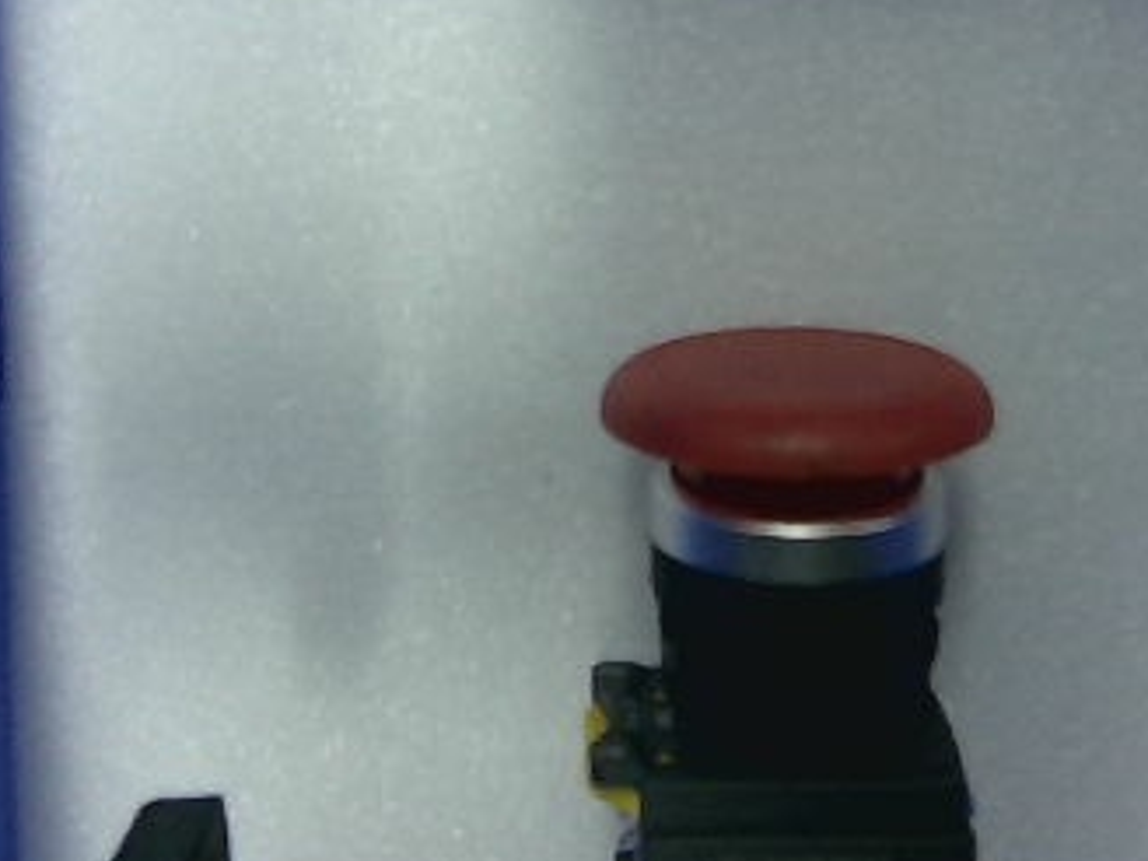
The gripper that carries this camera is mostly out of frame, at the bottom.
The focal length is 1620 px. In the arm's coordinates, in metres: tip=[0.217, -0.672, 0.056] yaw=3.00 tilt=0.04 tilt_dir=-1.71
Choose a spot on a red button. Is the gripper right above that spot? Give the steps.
Red button: pixel (789, 407)
Where the gripper would land: (740, 830)
Gap right in the picture ≈ 0.005 m
Gap up in the picture ≈ 0.043 m
Picture right, in the arm's axes = (cos(yaw), sin(yaw)) = (cos(3.00), sin(3.00)) = (-0.990, 0.141)
Picture up, in the arm's axes = (-sin(yaw), cos(yaw)) = (-0.141, -0.990)
Move = gap right × picture right + gap up × picture up = 0.005 × (-0.990, 0.141) + 0.043 × (-0.141, -0.990) = (-0.011, -0.042) m
New position = tip + move = (0.217, -0.672) + (-0.011, -0.042) = (0.206, -0.714) m
Distance to move = √((-0.011)² + (-0.042)²) = 0.043 m
Lined up (within 0.02 m)? 0.043 ≥ 0.02, so no
